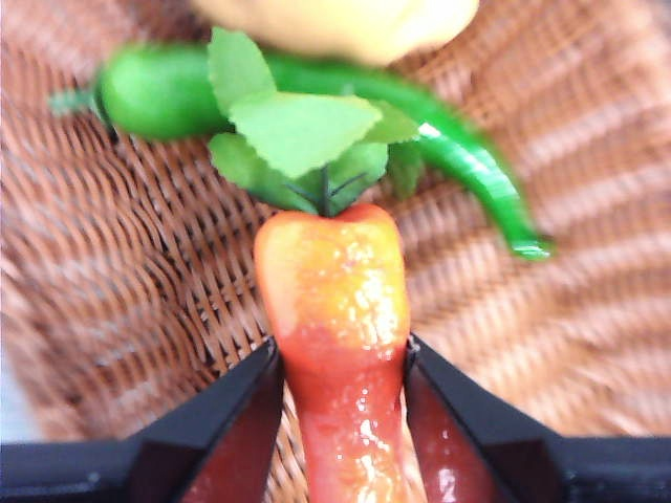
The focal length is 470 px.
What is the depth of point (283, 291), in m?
0.113
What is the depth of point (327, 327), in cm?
11.0
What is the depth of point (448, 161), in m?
0.174
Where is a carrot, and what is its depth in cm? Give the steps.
Position in the image: (337, 324)
Edge pixels: (285, 364), (405, 349)
Size in the image = √((405 - 285)² + (364 - 349)²) = 121 px
True size ≈ 3.0 cm
Distance = focal length · true size / size in the image = 470 · 3.0 / 121 = 11.7 cm
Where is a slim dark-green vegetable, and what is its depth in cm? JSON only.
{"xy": [356, 82], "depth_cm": 16.3}
